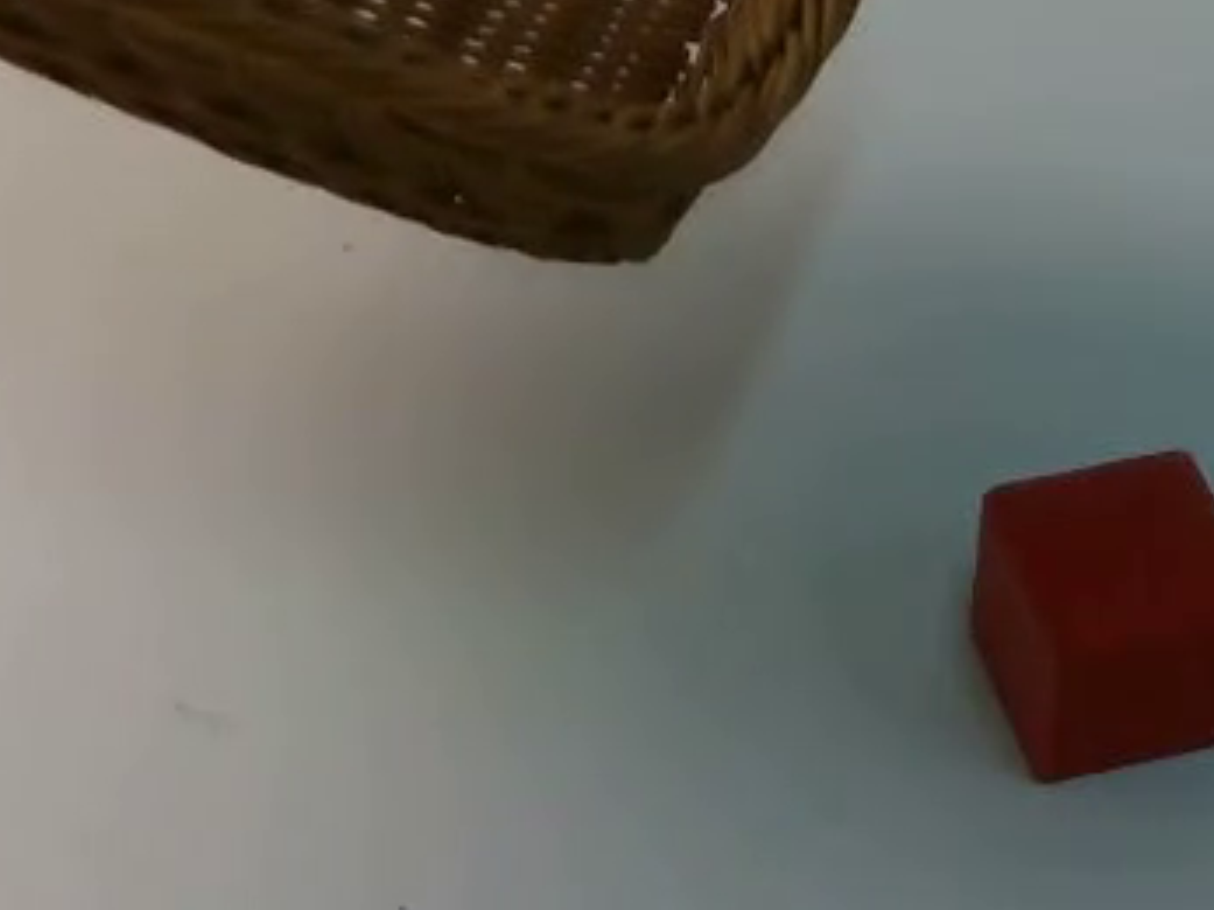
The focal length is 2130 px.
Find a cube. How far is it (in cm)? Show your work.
Position in the image: (1124, 614)
Edges: (1089, 465), (1152, 759)
Size in the image = sqrt((1152 - 1089)^2 + (759 - 465)^2) = 301 px
Physical size ≈ 6.8 cm
Distance = focal length * physical size / size in the image = 2130 * 6.8 / 301 = 48.1 cm
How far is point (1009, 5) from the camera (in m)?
0.687
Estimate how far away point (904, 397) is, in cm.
56.7
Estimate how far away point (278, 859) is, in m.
0.465
